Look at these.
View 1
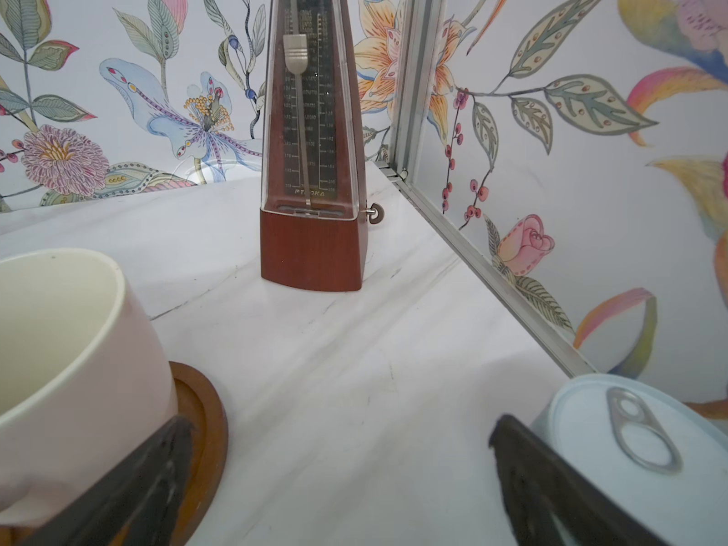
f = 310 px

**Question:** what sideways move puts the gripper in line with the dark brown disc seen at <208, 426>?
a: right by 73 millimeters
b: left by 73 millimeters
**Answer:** b

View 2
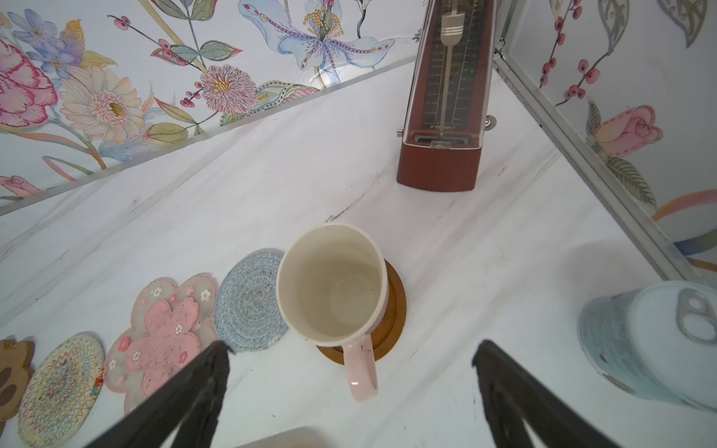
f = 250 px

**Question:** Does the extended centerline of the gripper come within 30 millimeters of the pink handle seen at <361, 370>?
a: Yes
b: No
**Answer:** b

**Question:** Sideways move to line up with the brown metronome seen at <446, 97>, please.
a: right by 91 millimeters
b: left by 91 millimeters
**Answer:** a

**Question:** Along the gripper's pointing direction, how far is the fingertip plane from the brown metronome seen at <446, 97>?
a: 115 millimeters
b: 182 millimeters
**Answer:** b

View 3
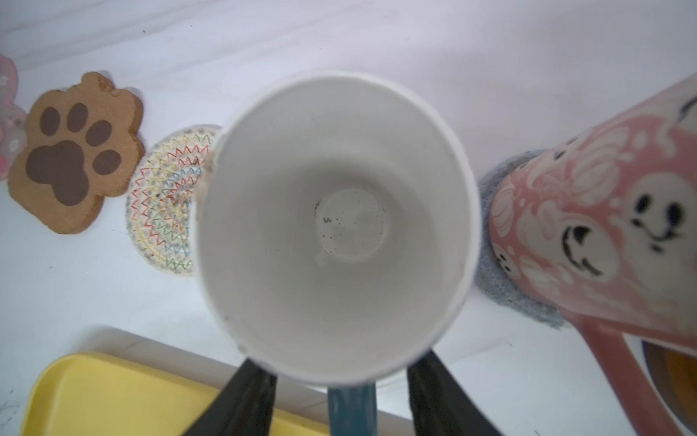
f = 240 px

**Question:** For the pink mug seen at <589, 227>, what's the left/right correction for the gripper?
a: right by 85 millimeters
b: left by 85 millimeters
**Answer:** a

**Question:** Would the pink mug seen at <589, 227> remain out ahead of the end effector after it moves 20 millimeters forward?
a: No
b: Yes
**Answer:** a

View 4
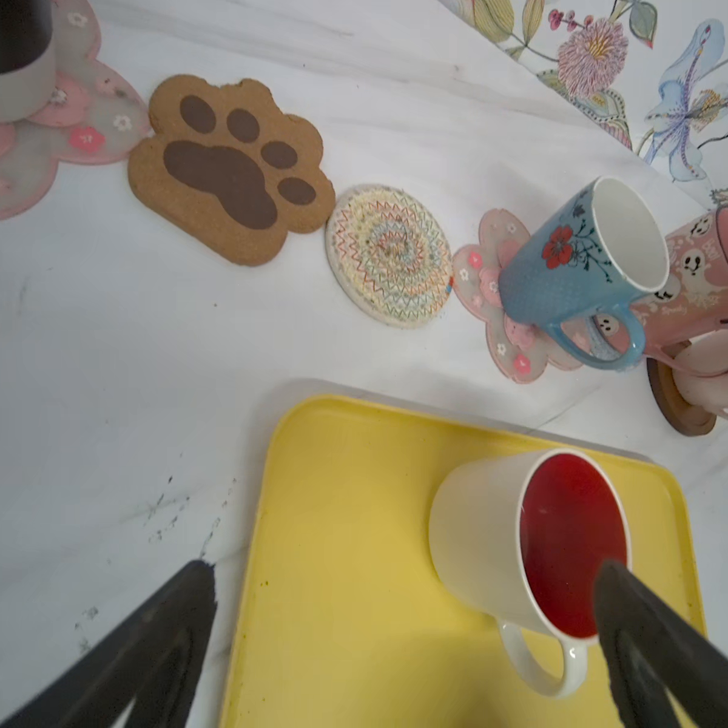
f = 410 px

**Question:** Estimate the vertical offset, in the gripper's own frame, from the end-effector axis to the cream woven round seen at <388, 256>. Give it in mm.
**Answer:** Up by 15 millimeters

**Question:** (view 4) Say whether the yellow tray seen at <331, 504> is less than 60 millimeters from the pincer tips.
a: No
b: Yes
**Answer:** a

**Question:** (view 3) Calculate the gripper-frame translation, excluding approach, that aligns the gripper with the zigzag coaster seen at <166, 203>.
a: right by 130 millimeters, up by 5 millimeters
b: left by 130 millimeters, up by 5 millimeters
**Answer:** b

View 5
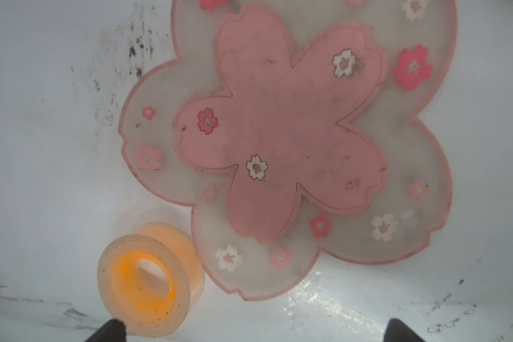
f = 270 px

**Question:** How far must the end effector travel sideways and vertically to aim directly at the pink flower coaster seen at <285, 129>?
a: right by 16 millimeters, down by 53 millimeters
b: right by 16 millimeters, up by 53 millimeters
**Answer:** b

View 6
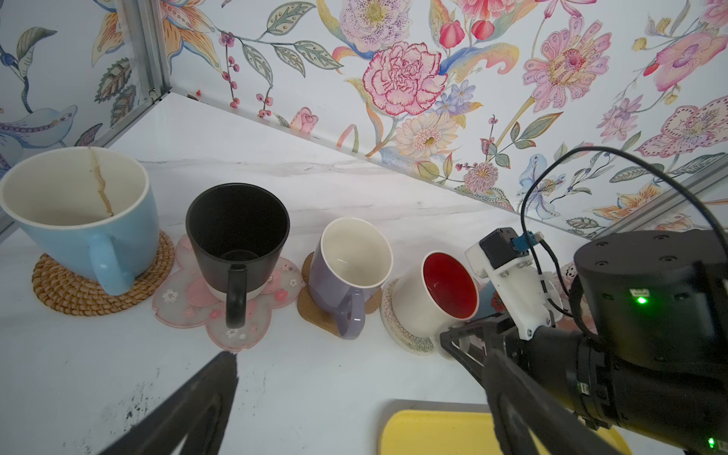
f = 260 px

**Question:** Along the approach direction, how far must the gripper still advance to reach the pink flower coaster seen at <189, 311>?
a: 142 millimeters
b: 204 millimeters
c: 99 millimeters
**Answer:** a

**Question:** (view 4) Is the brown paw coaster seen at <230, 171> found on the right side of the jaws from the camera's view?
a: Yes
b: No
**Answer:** b

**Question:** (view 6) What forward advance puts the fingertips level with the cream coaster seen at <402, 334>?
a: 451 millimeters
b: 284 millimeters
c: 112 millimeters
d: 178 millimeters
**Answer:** d

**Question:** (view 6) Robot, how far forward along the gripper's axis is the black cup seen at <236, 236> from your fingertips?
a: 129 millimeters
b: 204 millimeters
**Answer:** b

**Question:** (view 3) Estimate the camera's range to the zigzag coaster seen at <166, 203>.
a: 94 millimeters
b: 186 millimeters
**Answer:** b

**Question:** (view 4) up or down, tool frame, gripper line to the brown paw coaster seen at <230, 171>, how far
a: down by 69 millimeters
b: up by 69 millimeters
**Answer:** b

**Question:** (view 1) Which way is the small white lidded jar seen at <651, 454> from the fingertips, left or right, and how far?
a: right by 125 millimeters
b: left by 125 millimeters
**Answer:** a

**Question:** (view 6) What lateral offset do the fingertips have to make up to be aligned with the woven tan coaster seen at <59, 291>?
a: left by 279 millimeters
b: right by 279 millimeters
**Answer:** a

